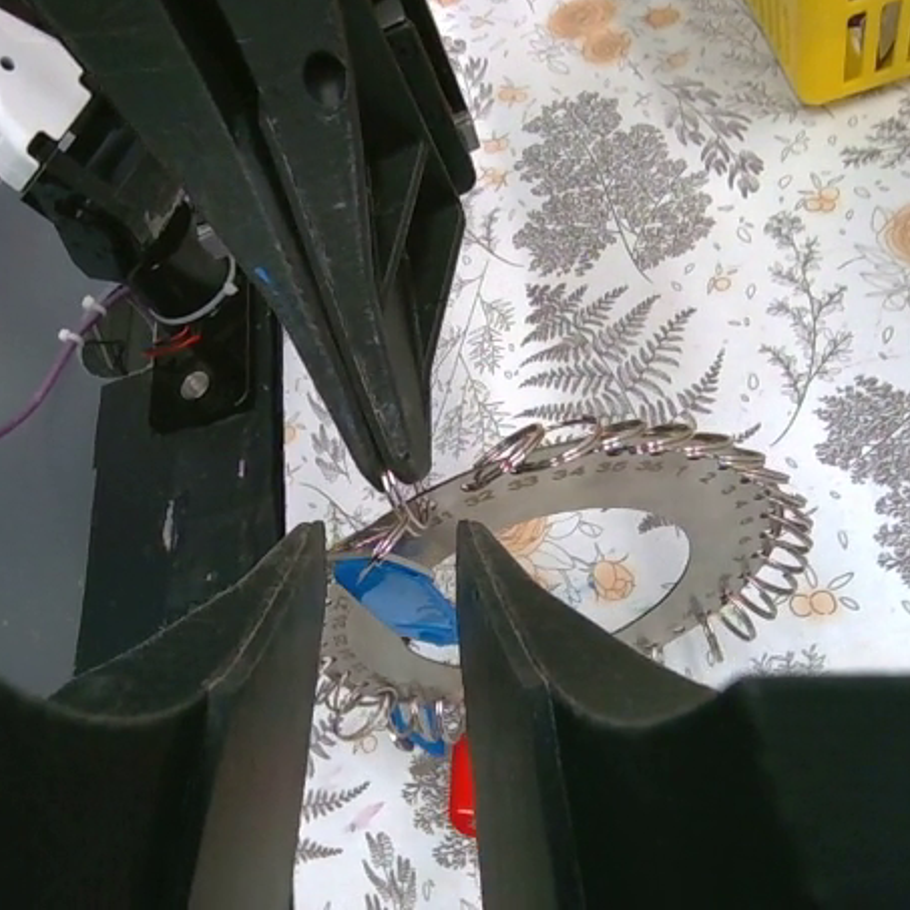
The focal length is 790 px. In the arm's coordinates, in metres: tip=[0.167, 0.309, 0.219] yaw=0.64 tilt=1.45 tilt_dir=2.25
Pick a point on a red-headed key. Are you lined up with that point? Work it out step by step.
Red-headed key: pixel (457, 814)
Going straight down, the gripper lands at: (440, 595)
Error right in the image: about -0.044 m (measured in the arm's xy plane; from this camera angle, the point appears right of the landing spot)
Error up in the image: about -0.024 m
Image right, in the arm's axes = (cos(yaw), sin(yaw)) = (cos(0.64), sin(0.64)) = (0.802, 0.597)
Image up, in the arm's axes = (-sin(yaw), cos(yaw)) = (-0.597, 0.802)
Move = error right * image right + error up * image up = -0.044 * (0.802, 0.597) + (-0.024) * (-0.597, 0.802) = (-0.021, -0.046) m
New position = tip + move = (0.167, 0.309) + (-0.021, -0.046) = (0.146, 0.263) m
Distance to move = sqrt((-0.021)^2 + (-0.046)^2) = 0.051 m
Lined up (within 0.02 m)? 0.051 >= 0.02, so no
